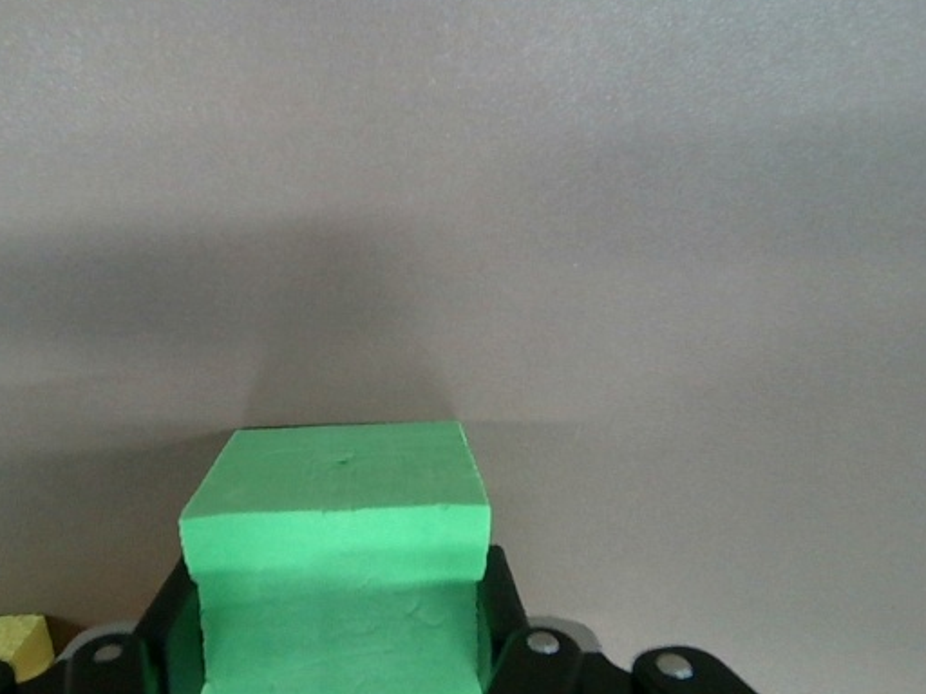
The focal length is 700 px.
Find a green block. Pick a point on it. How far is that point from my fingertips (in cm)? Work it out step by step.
Where the fingertips would meet: pixel (343, 577), depth ~ 16.4 cm
Green block: pixel (335, 541), depth ~ 13.3 cm
Ahead = object depth - fingertip depth = 13.3 - 16.4 = -3.1 cm
Right of the fingertips ~ 0.1 cm
Down from the fingertips ~ -1.8 cm
Straight-line distance = sqrt(ahead**2 + right**2 + down**2) = sqrt((-3.1)**2 + 0.1**2 + (-1.8)**2) = 3.6 cm
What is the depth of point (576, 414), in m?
0.188
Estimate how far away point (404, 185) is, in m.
0.174
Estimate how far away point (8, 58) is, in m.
0.170
